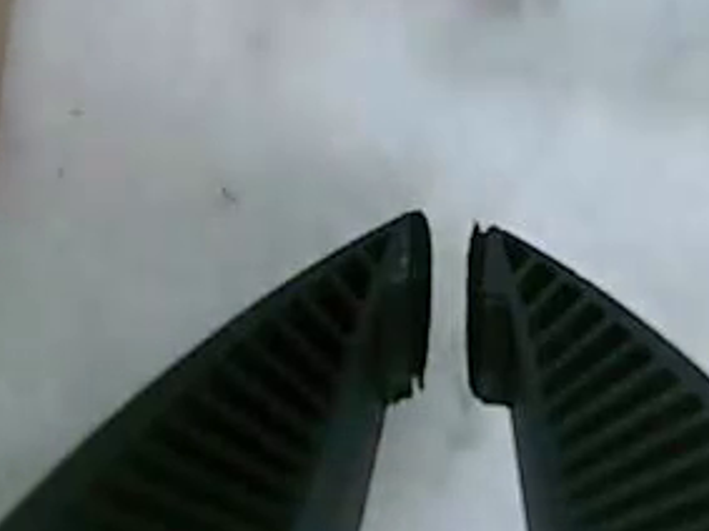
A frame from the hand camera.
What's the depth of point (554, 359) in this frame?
About 110 mm
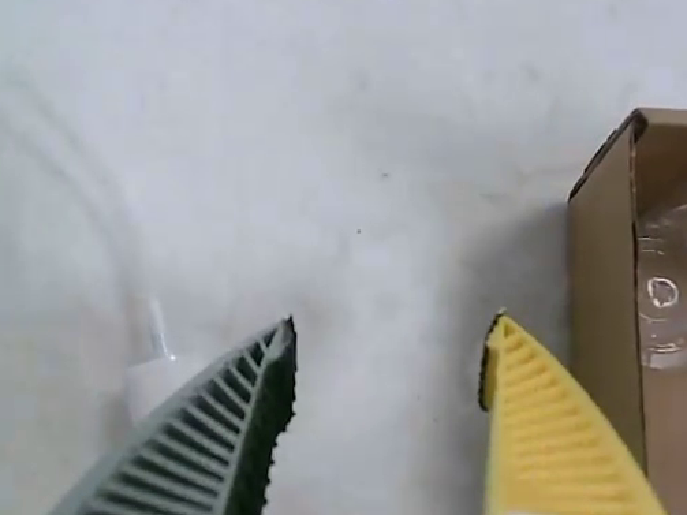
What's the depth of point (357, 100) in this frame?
About 206 mm
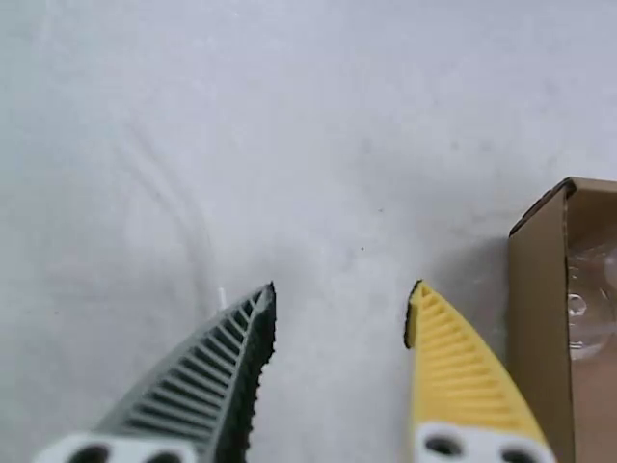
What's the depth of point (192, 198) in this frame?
About 204 mm
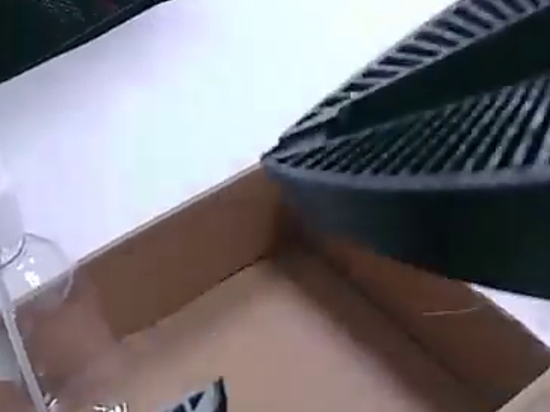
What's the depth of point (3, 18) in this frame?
About 559 mm
